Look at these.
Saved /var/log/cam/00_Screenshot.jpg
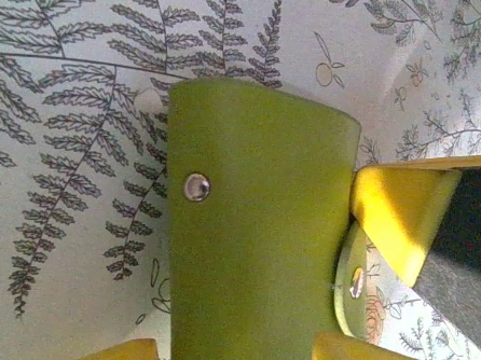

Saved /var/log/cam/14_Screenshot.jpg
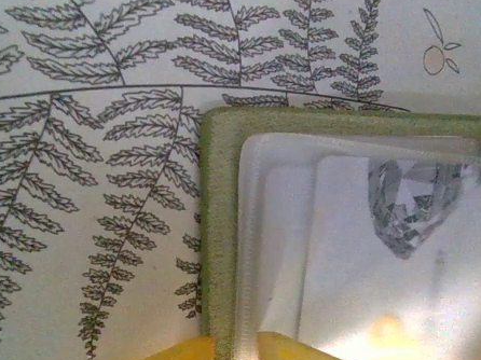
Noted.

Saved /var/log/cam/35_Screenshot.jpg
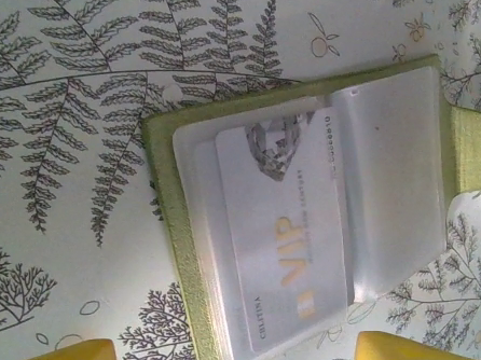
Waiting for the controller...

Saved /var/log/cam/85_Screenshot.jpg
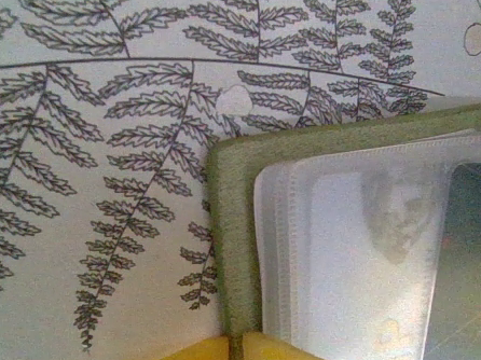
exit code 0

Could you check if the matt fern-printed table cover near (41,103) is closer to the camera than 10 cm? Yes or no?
Yes

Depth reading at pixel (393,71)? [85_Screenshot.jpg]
About 9.7 cm

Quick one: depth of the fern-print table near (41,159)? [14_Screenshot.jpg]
About 7.3 cm

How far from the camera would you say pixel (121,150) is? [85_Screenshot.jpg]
About 7.3 cm

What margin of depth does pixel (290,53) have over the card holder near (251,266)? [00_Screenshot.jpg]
About 3.8 cm

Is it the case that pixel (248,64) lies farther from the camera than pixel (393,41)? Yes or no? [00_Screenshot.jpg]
No

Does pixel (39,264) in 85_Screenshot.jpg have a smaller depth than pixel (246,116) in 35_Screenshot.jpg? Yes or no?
Yes

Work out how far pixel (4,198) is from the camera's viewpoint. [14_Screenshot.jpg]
About 7.1 cm

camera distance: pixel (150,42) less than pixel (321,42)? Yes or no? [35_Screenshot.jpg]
Yes

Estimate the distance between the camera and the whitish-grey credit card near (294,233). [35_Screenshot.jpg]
About 16.0 cm

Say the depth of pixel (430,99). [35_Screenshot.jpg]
About 20.1 cm

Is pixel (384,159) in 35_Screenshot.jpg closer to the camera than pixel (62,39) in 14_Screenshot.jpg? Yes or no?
No

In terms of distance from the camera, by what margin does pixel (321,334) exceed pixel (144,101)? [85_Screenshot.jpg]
About 2.1 cm

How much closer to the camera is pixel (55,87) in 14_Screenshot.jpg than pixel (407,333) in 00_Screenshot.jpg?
11.7 cm

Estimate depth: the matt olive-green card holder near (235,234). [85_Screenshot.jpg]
About 8.4 cm

